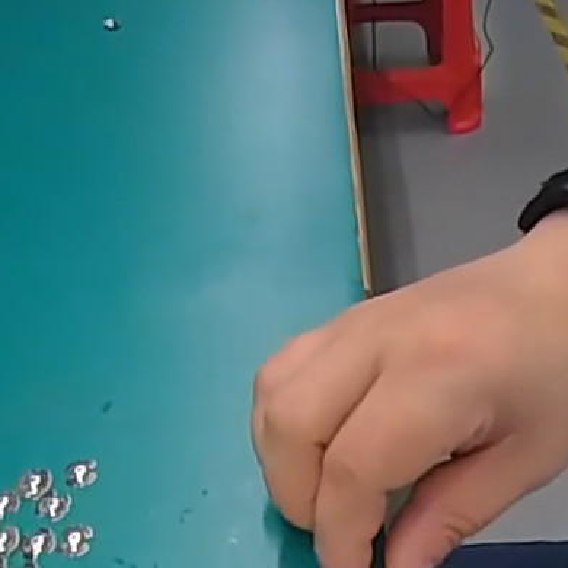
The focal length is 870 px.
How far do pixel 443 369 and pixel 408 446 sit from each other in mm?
22

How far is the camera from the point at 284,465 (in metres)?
0.242

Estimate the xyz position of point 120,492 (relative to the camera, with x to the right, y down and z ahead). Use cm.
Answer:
(-5.1, 6.6, 27.9)

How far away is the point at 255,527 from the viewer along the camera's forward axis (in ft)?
0.876

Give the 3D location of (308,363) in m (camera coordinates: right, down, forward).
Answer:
(0.007, 0.023, 0.249)

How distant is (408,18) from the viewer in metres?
1.962

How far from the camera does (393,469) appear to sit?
225 mm

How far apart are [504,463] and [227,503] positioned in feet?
0.286

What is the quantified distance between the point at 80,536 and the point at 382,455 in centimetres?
10.2

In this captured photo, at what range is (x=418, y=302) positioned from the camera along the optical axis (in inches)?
9.80

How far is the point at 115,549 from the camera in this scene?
0.863 ft

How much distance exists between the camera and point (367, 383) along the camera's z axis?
235 mm

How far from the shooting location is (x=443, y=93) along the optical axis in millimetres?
1694

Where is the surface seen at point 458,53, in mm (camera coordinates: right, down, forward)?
(342, -450, 1670)

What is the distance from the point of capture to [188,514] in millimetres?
271
